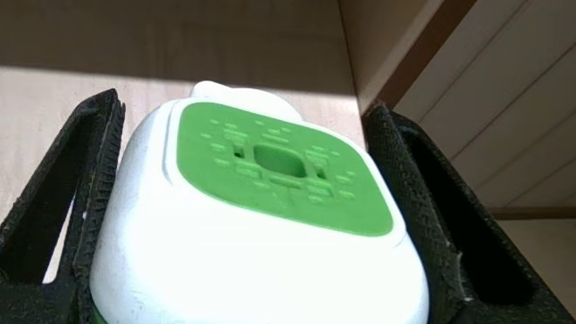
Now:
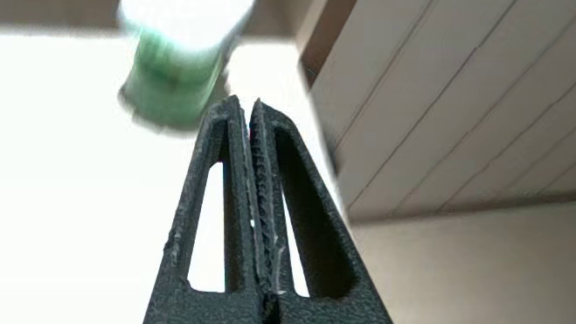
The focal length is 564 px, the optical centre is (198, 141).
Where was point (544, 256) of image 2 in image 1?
out of view
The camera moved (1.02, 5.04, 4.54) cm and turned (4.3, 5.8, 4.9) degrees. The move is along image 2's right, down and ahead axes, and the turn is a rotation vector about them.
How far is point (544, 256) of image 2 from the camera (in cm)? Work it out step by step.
Match in image 1: out of view, so can't triangulate
Depth ≈ 124.1 cm
